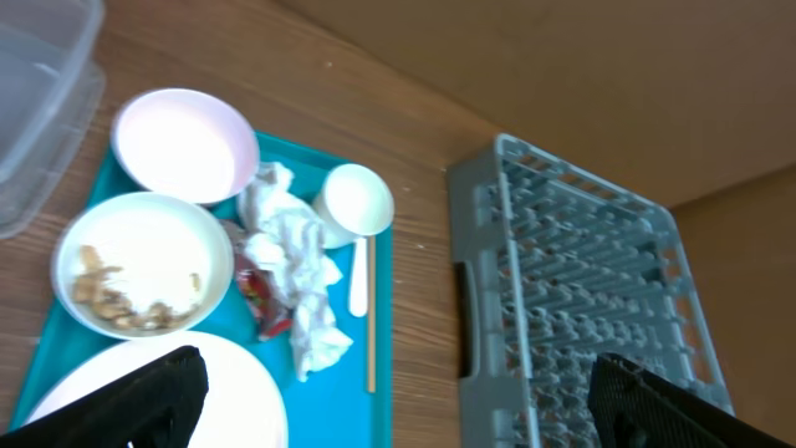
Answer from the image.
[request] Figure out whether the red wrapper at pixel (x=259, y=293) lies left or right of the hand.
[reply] left
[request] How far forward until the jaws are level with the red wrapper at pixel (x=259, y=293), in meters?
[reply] about 0.245m
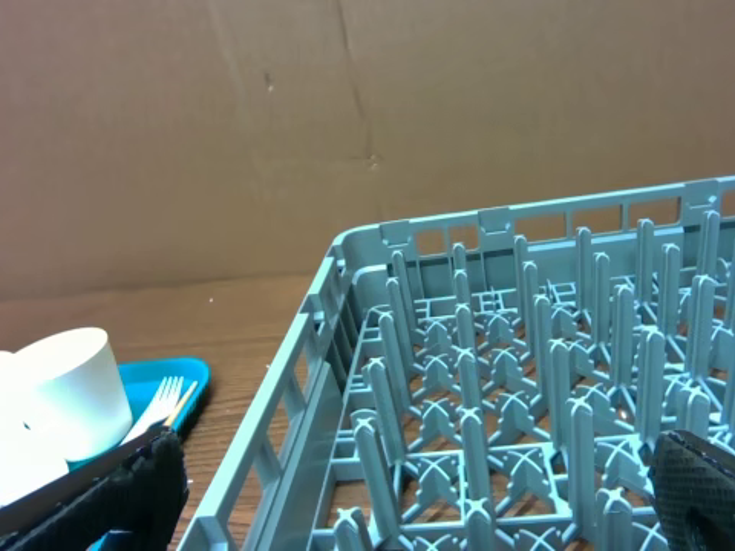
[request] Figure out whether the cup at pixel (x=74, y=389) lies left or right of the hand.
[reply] left
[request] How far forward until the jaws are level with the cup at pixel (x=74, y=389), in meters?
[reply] about 0.211m
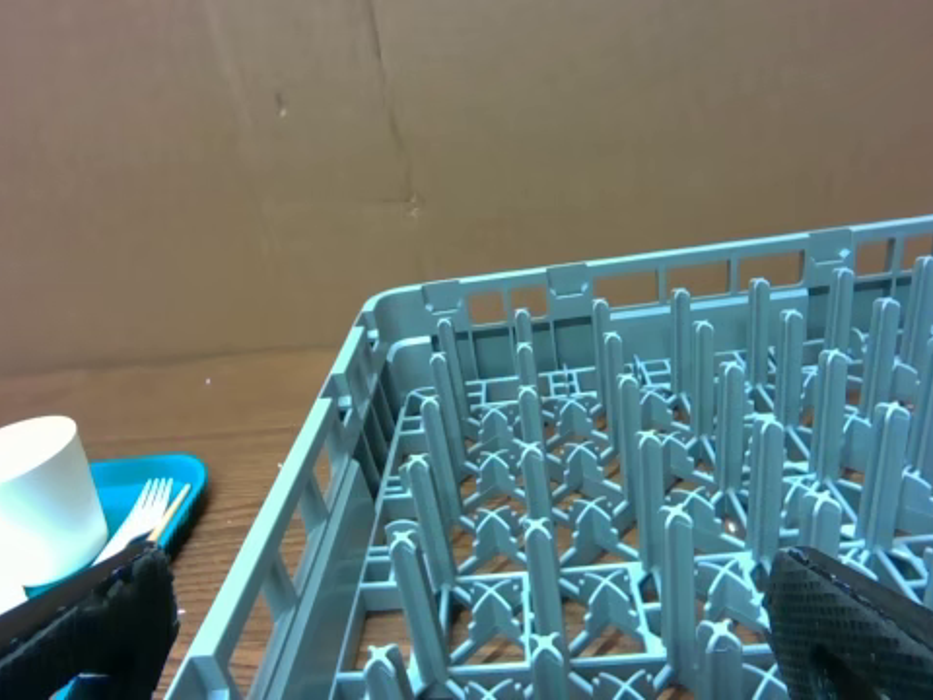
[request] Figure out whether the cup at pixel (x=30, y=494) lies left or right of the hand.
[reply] left
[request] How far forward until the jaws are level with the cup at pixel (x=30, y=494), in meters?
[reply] about 0.210m
